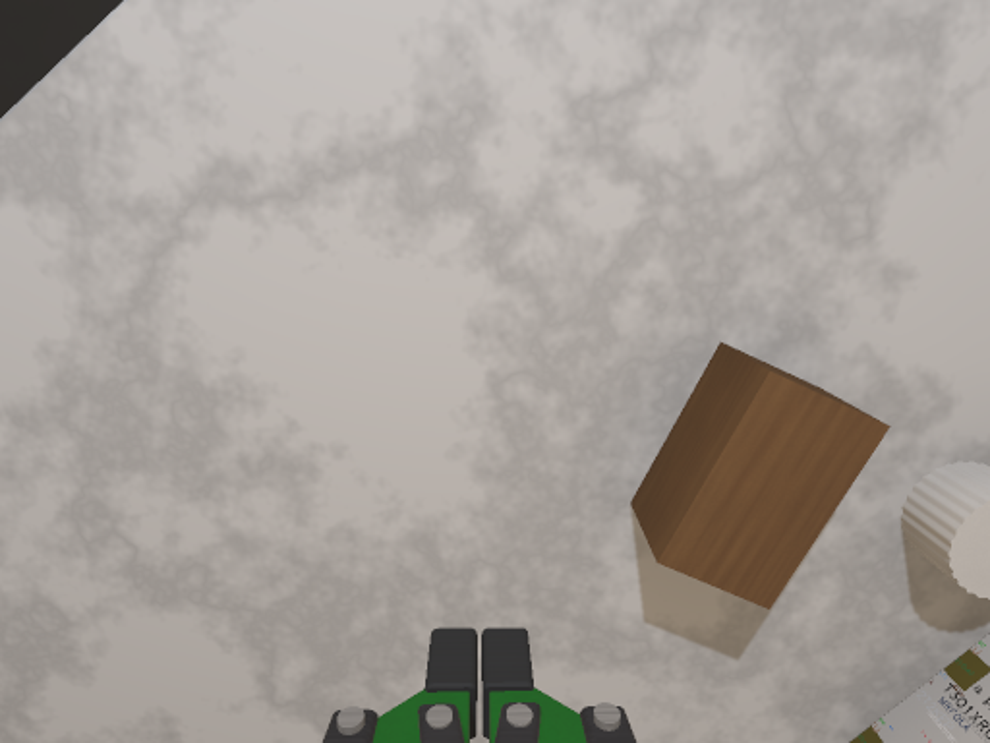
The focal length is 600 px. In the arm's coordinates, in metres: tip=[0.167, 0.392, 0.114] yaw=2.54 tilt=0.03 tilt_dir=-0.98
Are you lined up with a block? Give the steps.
Block: pixel (751, 475)
Where the gripper would land: (488, 465)
Offset right in the picture ≈ 0.079 m
Offset up in the picture ≈ 0.015 m
Picture right, in the arm's axes = (cos(yaw), sin(yaw)) = (cos(2.54), sin(2.54)) = (-0.824, 0.566)
Picture up, in the arm's axes = (-sin(yaw), cos(yaw)) = (-0.566, -0.824)
Move = offset right × picture right + offset up × picture up = 0.079 × (-0.824, 0.566) + 0.015 × (-0.566, -0.824) = (-0.074, 0.032) m
New position = tip + move = (0.167, 0.392) + (-0.074, 0.032) = (0.093, 0.424) m
Distance to move = √((-0.074)² + 0.032²) = 0.081 m
Lined up (within 0.02 m)? 0.081 ≥ 0.02, so no
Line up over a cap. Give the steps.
Cap: pixel (954, 523)
Where the gripper would land: (488, 465)
Offset right in the picture ≈ 0.157 m
Offset up in the picture ≈ -0.010 m
Picture right, in the arm's axes = (cos(yaw), sin(yaw)) = (cos(2.54), sin(2.54)) = (-0.824, 0.566)
Picture up, in the arm's axes = (-sin(yaw), cos(yaw)) = (-0.566, -0.824)
Move = offset right × picture right + offset up × picture up = 0.157 × (-0.824, 0.566) + (-0.010) × (-0.566, -0.824) = (-0.124, 0.097) m
New position = tip + move = (0.167, 0.392) + (-0.124, 0.097) = (0.043, 0.489) m
Distance to move = √((-0.124)² + 0.097²) = 0.157 m
Lined up before the move (within 0.02 m)? 0.157 ≥ 0.02, so no
